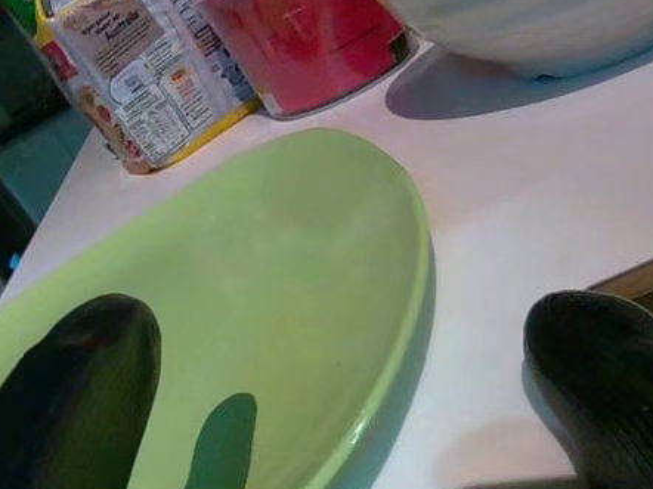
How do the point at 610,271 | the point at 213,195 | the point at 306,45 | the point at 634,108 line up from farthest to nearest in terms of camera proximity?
the point at 306,45 → the point at 213,195 → the point at 634,108 → the point at 610,271

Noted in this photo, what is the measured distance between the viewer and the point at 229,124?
0.42m

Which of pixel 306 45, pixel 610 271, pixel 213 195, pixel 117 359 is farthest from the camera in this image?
pixel 306 45

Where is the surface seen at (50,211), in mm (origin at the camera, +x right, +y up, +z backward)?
(-225, 26, -476)

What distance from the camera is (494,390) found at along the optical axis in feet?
0.38

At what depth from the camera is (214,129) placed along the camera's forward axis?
42.0 centimetres

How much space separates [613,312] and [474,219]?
3.53 inches

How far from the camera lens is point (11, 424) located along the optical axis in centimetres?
6.2

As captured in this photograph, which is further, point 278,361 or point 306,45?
point 306,45

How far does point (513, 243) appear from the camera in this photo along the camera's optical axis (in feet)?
0.51

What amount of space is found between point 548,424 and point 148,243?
7.47 inches

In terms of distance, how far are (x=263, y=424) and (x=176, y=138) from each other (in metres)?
0.31

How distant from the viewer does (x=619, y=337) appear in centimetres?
7.7

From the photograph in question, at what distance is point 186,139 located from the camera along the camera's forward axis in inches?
16.21

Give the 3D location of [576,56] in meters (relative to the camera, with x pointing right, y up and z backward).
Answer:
(0.088, 0.065, -0.212)

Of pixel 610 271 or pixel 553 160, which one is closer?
pixel 610 271

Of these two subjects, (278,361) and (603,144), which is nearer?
(278,361)

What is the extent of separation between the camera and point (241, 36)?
1.108ft

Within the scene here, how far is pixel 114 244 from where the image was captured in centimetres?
25.7

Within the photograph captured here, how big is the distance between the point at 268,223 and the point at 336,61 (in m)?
0.15

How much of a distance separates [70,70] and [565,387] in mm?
382

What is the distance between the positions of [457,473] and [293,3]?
273 millimetres

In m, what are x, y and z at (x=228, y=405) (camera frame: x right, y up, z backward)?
(-0.024, -0.040, -0.143)
